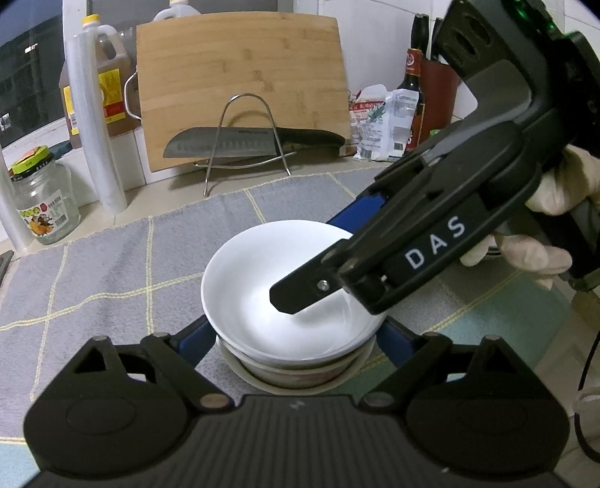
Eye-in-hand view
Point (211, 50): less than 50 cm from camera? Answer in JSON. -> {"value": true}
Please tell me the depth of point (215, 262) as seen from the camera. [cm] Answer in JSON. -> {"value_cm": 17.0}
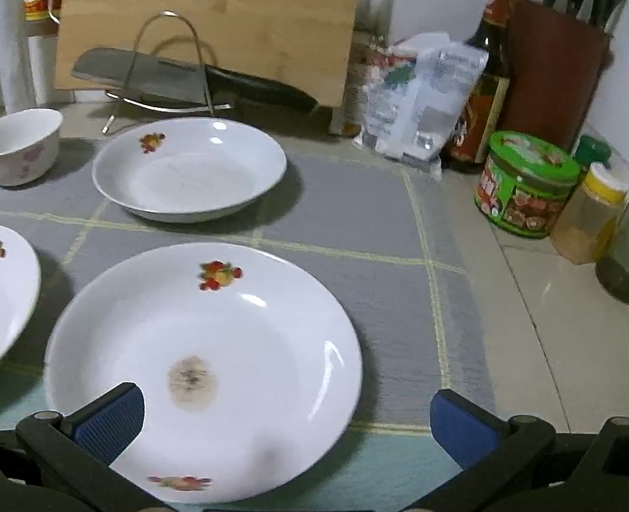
Point (422, 9): less than 22 cm from camera? Answer in JSON. -> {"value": false}
Please tell me the depth of point (592, 250) as seen from the camera. [cm] Answer in JSON. -> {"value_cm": 39.9}
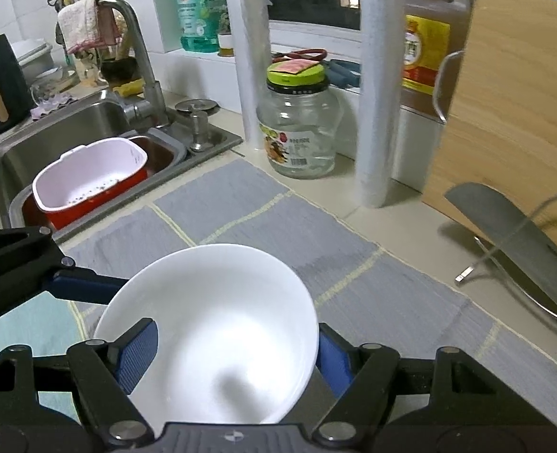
Point (225, 334): less than 20 cm from camera? Answer in JSON. -> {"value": true}
Please tell me the depth of point (19, 6) as seen from the camera. [cm] Answer in JSON. -> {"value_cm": 110.9}
